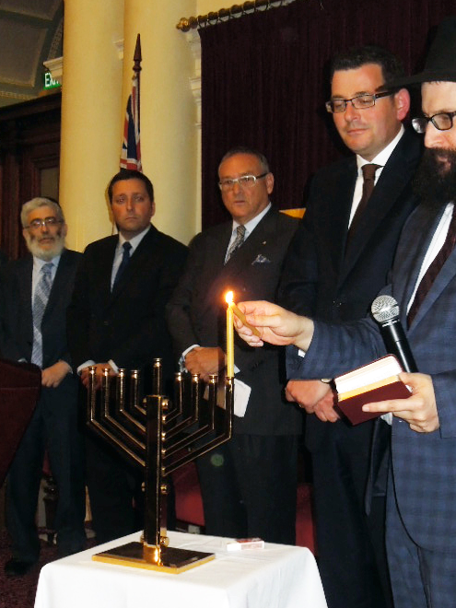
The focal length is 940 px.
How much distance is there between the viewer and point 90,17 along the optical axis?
224 inches

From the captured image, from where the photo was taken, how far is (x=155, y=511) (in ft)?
6.57

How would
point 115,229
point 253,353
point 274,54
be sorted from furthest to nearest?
point 115,229 → point 274,54 → point 253,353

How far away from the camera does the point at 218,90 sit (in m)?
4.96

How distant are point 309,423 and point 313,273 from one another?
1.52ft

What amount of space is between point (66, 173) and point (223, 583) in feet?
14.0

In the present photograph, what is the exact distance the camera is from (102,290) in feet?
13.4

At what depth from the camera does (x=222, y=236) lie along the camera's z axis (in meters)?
3.57

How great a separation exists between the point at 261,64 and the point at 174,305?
5.39 feet

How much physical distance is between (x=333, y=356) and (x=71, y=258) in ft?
9.02

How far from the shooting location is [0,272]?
460cm

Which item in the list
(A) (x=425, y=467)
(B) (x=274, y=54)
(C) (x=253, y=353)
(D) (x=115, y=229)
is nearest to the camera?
(A) (x=425, y=467)

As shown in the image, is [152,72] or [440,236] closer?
[440,236]

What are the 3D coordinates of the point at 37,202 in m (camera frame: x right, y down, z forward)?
(-0.91, -0.49, 4.56)

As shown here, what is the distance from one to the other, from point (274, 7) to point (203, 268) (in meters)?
1.72

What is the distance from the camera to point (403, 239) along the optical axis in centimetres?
211

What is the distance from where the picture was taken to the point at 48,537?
4838mm

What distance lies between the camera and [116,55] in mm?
5699

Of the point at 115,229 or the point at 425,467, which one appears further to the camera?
the point at 115,229

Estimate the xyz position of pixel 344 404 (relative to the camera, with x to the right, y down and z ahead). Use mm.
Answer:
(206, 179, 1668)

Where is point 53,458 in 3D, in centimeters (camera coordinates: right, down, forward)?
(-80, 71, 435)

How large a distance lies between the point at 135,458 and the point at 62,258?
2568 mm

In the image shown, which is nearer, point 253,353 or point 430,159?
point 430,159
